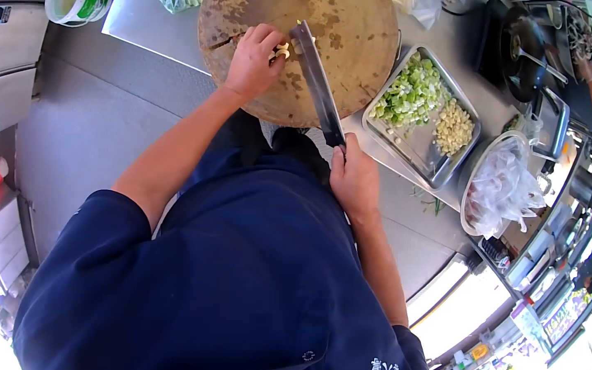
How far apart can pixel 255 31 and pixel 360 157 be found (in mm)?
278

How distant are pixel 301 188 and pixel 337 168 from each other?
0.081 metres

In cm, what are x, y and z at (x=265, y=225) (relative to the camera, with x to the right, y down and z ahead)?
(-3.3, 4.5, 27.5)

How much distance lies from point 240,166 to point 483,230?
740 millimetres

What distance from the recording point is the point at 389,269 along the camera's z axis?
39.6 centimetres

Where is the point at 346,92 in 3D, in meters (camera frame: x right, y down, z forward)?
(0.107, -0.189, 0.497)

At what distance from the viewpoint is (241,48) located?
39.3 cm

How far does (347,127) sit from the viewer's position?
2.077 feet

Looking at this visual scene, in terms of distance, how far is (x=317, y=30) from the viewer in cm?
43.8

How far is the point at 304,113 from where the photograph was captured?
0.513m

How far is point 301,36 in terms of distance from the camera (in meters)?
0.363

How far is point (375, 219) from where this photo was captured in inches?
15.75

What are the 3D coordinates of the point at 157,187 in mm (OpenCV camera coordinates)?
(-188, 7, 312)

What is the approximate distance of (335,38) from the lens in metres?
0.445

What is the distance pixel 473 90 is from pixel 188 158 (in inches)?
31.62

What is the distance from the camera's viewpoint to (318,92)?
41.3 cm

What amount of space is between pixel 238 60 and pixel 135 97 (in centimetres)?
119.6

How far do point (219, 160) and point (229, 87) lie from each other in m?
0.139
